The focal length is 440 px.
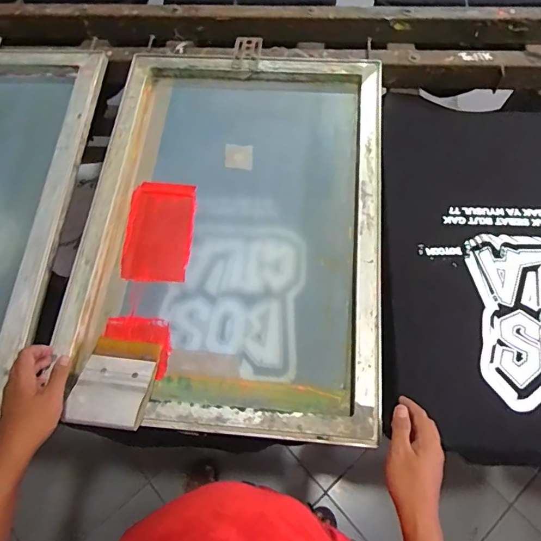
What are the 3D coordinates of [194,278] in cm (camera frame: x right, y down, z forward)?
(-11.9, 1.2, 68.4)

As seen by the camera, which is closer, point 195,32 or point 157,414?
point 157,414

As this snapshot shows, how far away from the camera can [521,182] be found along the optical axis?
0.745m

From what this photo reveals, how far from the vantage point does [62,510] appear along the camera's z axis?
126.1cm

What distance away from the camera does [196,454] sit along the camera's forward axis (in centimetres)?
142.6

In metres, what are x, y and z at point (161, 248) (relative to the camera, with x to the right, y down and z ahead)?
(-0.175, -0.035, 0.698)

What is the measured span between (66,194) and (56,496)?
0.987m

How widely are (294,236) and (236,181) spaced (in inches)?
5.70

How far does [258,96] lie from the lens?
0.813 metres

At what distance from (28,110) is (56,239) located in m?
0.311

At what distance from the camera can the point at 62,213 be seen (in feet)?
2.320

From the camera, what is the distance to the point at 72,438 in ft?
4.223

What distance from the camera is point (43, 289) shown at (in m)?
0.662

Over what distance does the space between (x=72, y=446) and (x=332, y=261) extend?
41.60 inches

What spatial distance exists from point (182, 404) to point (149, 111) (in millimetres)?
532

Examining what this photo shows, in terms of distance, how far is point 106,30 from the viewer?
0.944m

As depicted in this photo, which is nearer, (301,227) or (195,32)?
(301,227)

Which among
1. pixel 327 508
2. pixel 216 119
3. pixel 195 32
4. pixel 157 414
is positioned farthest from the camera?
pixel 327 508

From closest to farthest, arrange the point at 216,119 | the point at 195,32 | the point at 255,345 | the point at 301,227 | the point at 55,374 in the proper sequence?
the point at 55,374 → the point at 255,345 → the point at 301,227 → the point at 216,119 → the point at 195,32

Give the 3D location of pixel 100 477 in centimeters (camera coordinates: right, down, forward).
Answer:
(-51.7, 62.9, 132.9)

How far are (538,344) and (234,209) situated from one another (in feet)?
1.655

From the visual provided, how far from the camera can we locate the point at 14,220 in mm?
738

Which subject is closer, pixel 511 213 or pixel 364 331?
pixel 364 331
